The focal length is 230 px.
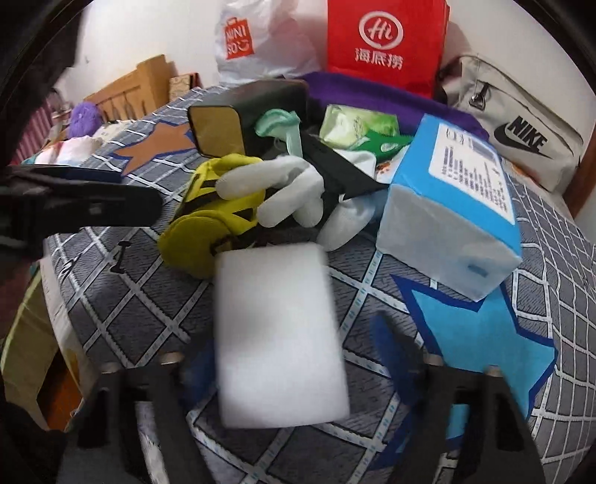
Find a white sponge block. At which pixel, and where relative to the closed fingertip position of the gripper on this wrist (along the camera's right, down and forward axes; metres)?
[278, 335], offset (-0.011, -0.004, -0.044)

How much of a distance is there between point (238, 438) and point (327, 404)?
0.170ft

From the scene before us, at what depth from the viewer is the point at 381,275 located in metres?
0.133

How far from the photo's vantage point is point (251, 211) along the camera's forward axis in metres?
0.127

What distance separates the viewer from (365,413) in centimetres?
8.9

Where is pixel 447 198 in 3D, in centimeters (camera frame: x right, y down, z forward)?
(7.3, -2.8, 9.7)

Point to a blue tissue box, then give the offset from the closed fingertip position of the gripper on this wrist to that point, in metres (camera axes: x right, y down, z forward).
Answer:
[458,209], offset (0.076, -0.059, -0.036)

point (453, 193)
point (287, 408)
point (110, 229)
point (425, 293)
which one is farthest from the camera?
point (110, 229)

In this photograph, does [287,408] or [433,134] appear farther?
[433,134]

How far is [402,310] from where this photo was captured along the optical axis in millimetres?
119

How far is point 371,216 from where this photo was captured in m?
0.131

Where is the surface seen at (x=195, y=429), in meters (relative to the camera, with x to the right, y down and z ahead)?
(-0.053, 0.087, 0.079)

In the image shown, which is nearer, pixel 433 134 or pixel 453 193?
pixel 453 193

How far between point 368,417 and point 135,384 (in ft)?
0.336

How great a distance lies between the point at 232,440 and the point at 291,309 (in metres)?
0.074

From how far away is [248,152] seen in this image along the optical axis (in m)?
0.191

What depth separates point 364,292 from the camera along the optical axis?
126 millimetres

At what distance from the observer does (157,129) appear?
27.9 cm

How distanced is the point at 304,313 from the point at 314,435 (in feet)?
0.204
